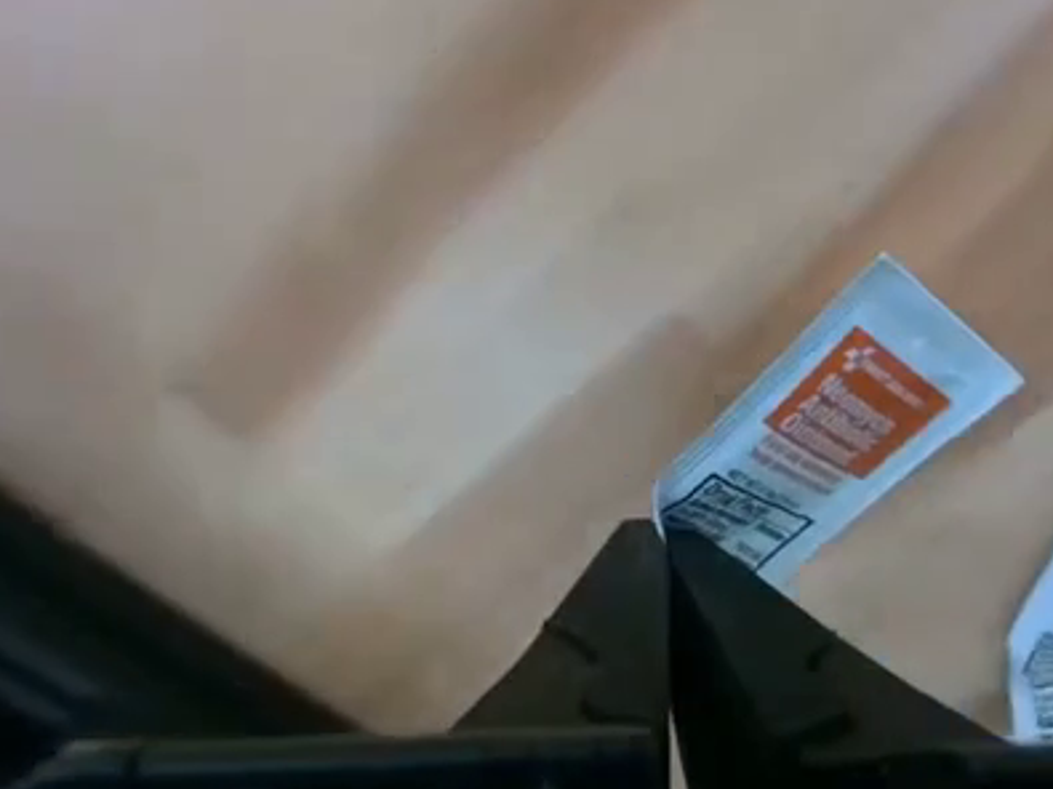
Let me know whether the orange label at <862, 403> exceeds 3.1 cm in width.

No

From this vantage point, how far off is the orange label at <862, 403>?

It's about 113 mm away.

